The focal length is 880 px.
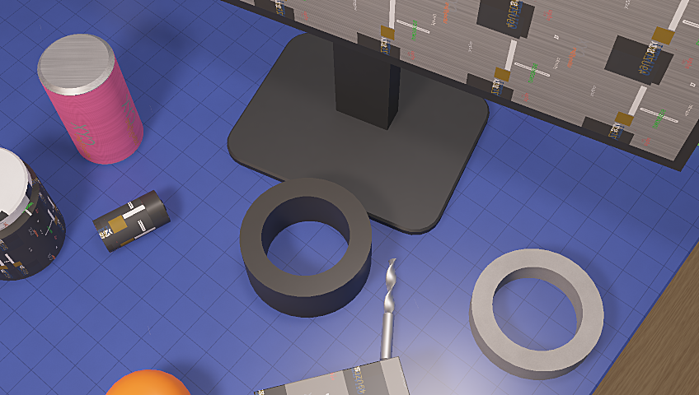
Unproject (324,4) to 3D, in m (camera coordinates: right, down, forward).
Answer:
(-0.020, -0.156, 0.709)

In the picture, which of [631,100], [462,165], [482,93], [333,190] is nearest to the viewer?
[631,100]

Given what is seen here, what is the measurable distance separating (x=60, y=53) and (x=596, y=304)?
50.5 centimetres

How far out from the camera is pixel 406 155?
32.73 inches

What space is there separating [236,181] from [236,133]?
4.8 cm

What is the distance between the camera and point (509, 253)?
30.13 inches

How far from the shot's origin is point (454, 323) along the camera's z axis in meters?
0.761

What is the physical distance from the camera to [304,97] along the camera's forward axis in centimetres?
86.5

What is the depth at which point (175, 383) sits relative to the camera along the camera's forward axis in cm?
68.6

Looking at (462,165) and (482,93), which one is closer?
(482,93)

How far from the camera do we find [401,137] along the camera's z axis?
84.1cm

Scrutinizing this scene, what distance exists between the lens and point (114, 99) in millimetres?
771

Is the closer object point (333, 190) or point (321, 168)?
point (333, 190)

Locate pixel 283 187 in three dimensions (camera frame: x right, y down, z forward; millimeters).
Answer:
(-58, -9, 773)

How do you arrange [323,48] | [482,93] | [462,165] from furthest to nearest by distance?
[323,48], [462,165], [482,93]

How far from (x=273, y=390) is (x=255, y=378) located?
69mm

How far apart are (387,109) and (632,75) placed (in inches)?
10.07

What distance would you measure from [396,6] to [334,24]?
0.074 metres

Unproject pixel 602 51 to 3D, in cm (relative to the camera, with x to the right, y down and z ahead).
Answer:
(17.6, -10.2, 61.1)

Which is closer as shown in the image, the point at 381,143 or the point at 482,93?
the point at 482,93

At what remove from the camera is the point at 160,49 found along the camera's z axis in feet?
2.982

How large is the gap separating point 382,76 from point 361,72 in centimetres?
2.2

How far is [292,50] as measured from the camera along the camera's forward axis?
0.893 meters
